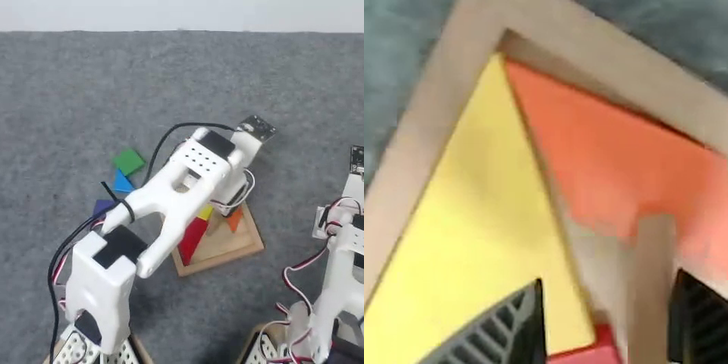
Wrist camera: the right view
From the camera's point of view, which is nearer: the surface at (558, 44) or the yellow triangle at pixel (474, 235)? -> the surface at (558, 44)
For this image, determine the depth of the surface at (717, 169). I need it in m. A rough figure will do. -> approx. 0.12 m
Estimate the real-world distance between the yellow triangle at pixel (474, 235) and the surface at (676, 128). I need it in m. A rough figure will do. -> approx. 0.05 m
Can you see whether the surface at (688, 357) or the thin wood-coloured strip at pixel (650, 298) is farther from the camera? -> the thin wood-coloured strip at pixel (650, 298)
depth of the surface at (409, 221)
I need it in m. A rough figure will do. -> approx. 0.14 m
What's the depth of the surface at (676, 128) in this frame in m? A rough figure will do. -> approx. 0.12 m
Does the camera see the surface at (526, 29) at a greater distance than the surface at (573, 243)? Write 1 for yes and 0 for no. -> 0
